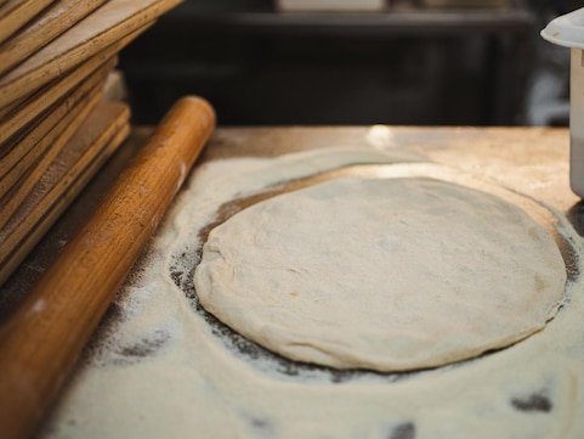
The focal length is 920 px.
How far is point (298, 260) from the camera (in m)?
0.759
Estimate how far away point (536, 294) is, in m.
0.718
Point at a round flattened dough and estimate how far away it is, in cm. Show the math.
Pixel: (380, 273)
Edges: (194, 276), (566, 276)
Size in pixels = 566 - 194 = 372 px
Real size: about 30.0 cm
Distance = focal length * real size / size in pixels = 920 * 30.0 / 372 = 74.2 cm
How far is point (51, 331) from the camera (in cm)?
62.4
